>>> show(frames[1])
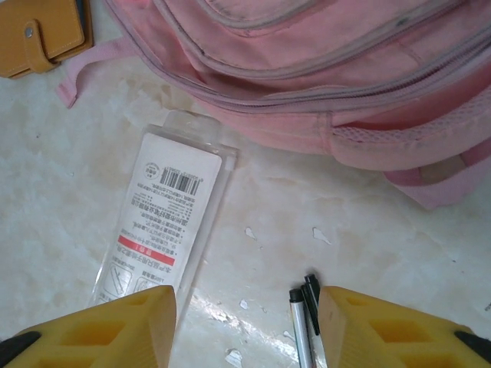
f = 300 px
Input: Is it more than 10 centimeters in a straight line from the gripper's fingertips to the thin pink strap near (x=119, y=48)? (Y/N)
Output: Y
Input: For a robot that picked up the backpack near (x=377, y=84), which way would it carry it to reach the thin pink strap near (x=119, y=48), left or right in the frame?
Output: left
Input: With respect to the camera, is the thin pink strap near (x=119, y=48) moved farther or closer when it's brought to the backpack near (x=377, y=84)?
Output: closer
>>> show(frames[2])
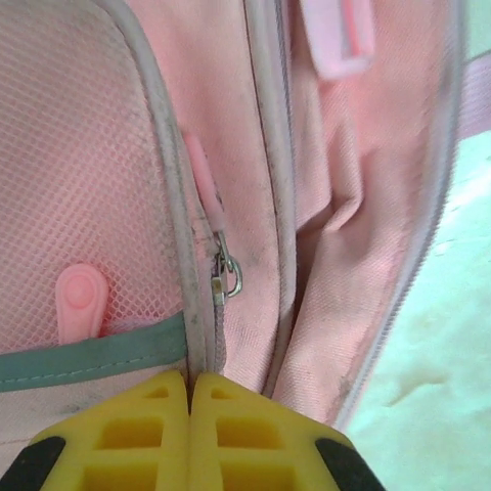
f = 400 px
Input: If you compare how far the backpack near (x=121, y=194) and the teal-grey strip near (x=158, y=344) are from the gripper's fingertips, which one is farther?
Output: the backpack
